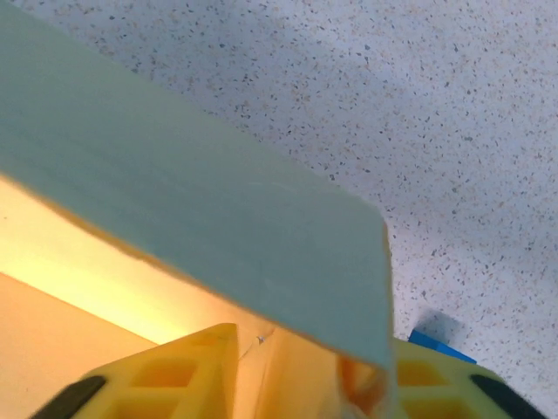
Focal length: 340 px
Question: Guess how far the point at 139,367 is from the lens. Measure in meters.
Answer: The camera is 0.07m from the point at 139,367.

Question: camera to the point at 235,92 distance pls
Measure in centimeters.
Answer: Around 24cm.

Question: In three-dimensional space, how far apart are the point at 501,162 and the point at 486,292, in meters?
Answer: About 0.11m.

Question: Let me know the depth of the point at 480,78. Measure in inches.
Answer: 11in, roughly.

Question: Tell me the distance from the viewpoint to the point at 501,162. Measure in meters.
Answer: Around 0.28m.

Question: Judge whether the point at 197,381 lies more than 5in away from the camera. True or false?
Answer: False.

